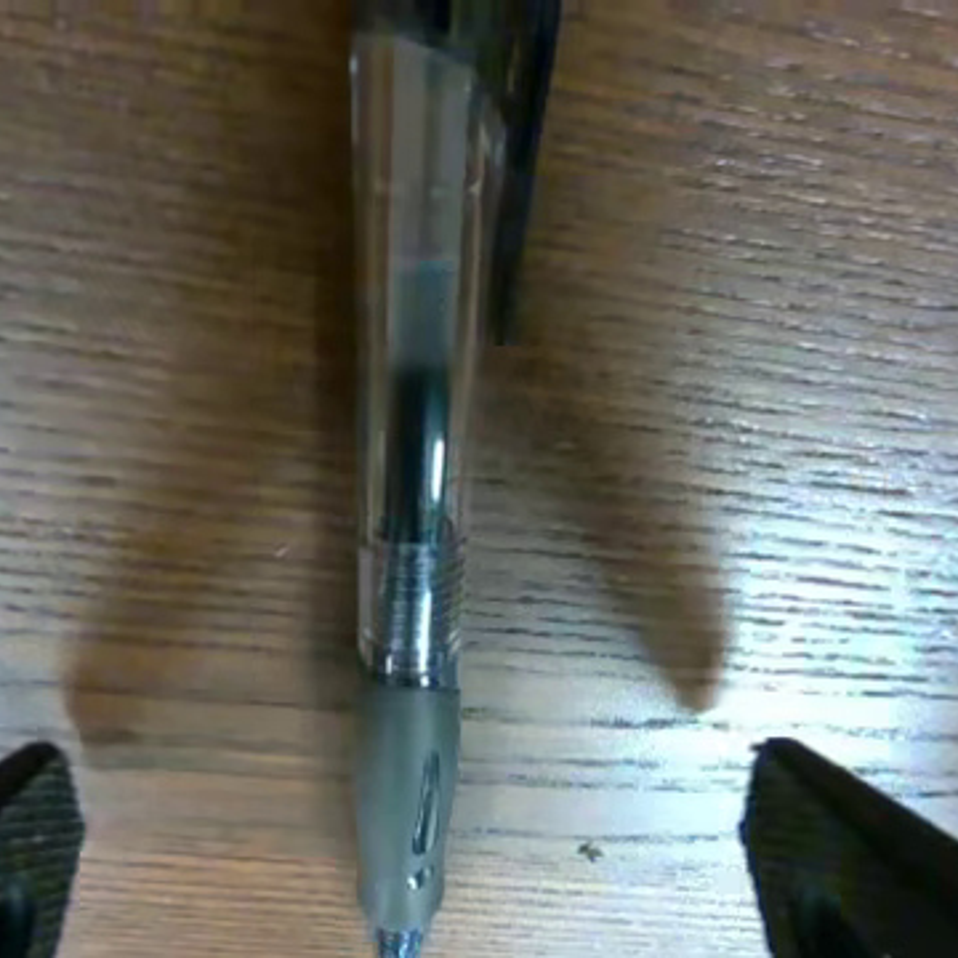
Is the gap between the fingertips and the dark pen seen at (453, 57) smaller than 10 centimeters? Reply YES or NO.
YES.
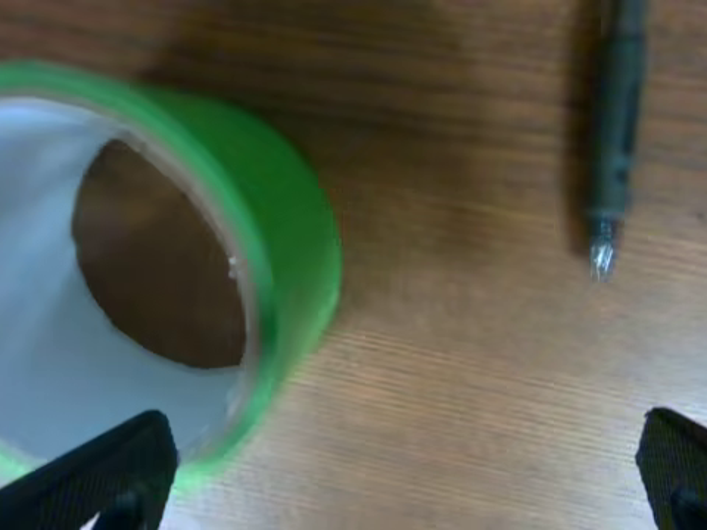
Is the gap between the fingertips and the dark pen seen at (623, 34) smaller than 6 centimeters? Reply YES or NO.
NO.
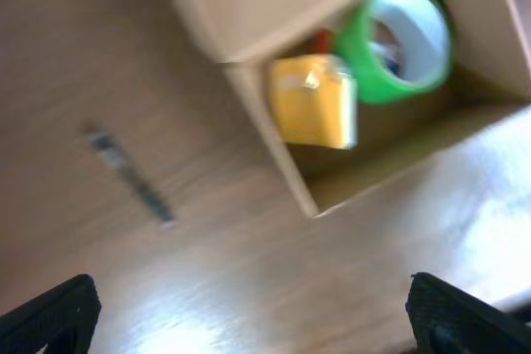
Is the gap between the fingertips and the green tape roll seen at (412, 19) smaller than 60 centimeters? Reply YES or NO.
YES.
